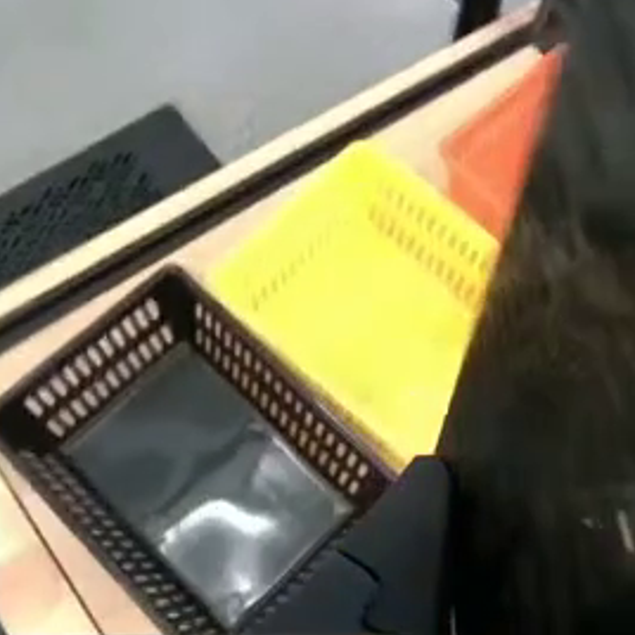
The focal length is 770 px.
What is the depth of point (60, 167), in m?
0.80
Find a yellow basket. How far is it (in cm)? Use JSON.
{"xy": [354, 285], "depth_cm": 41.5}
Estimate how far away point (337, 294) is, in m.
0.41
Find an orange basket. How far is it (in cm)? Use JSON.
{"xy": [484, 150], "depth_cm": 41.4}
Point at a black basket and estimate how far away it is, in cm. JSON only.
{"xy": [169, 321], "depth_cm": 38.1}
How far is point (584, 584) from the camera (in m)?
0.06
